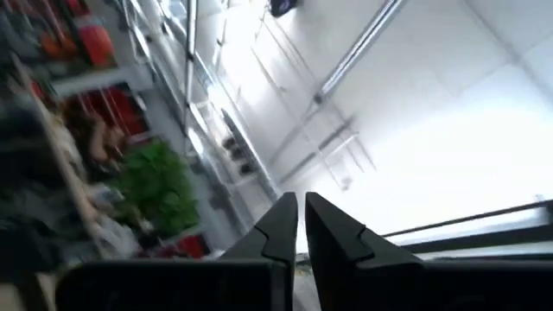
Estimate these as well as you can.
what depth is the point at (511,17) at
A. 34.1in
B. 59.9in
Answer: B
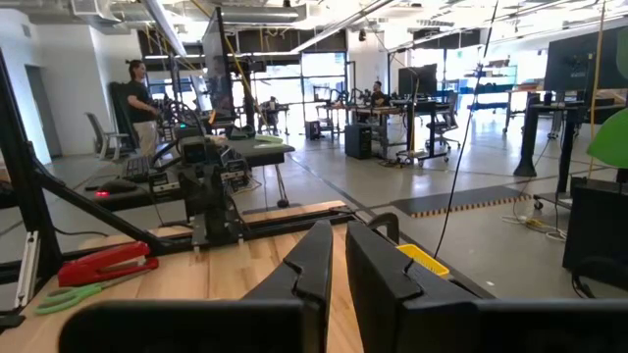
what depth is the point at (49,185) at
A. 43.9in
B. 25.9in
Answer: B
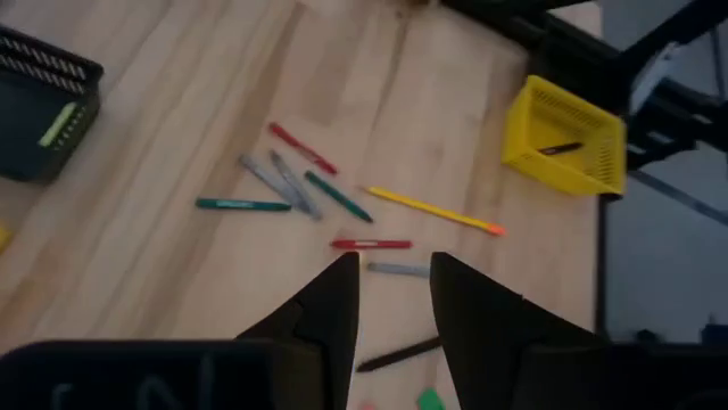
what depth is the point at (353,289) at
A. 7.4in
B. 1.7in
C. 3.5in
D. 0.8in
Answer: C
